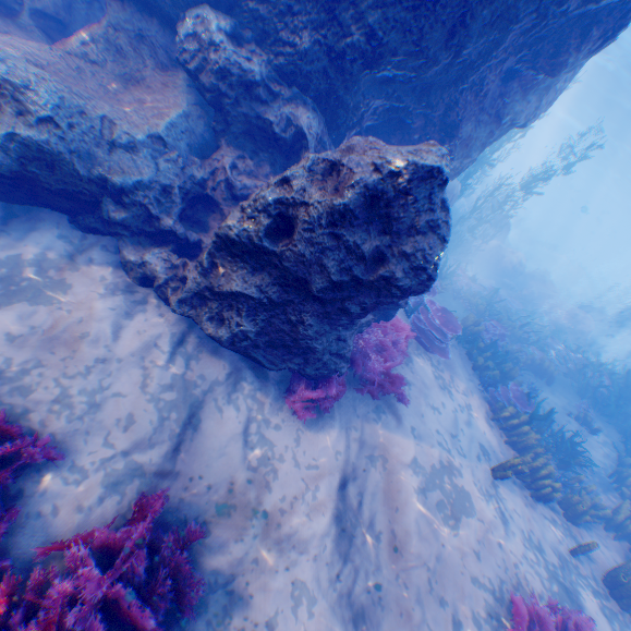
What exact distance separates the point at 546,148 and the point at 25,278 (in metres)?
80.0

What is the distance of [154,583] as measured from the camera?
330 centimetres

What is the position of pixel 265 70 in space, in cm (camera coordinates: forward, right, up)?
(556, -79, 386)

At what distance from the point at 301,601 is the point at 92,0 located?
10641mm

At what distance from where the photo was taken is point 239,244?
14.1ft

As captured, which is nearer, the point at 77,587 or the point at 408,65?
the point at 77,587

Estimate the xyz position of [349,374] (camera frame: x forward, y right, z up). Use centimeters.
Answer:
(659, 64, -112)

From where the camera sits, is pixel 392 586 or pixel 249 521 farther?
pixel 392 586

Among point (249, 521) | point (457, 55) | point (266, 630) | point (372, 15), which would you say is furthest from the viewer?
point (457, 55)

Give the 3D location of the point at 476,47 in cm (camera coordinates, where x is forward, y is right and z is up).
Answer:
(511, 235, 389)

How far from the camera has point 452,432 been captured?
294 inches

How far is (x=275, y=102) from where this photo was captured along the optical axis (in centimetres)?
573

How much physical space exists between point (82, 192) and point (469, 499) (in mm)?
8124

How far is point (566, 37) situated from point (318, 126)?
3.92 meters

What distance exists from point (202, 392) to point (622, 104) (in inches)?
1424

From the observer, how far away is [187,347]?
524 centimetres

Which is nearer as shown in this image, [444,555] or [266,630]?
[266,630]

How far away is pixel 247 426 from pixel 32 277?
3.77 metres

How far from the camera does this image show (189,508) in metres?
4.16

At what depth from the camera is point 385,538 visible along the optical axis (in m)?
5.14

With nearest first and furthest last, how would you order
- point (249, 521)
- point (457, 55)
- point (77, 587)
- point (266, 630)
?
1. point (77, 587)
2. point (266, 630)
3. point (249, 521)
4. point (457, 55)

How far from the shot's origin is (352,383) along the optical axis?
256 inches

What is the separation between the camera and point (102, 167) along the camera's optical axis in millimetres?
4885
